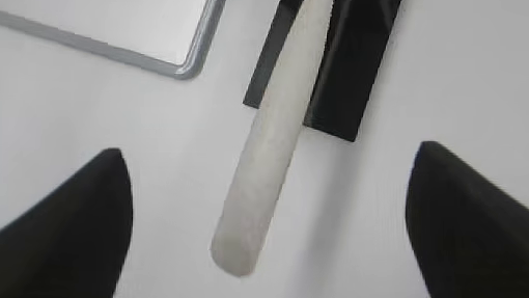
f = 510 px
Ignoring sideways offset, the handle is ahead of the fingertips along the gripper's axis by 7.0 cm.
In the left-right direction, the handle is displaced from the claw by 0.3 cm right.
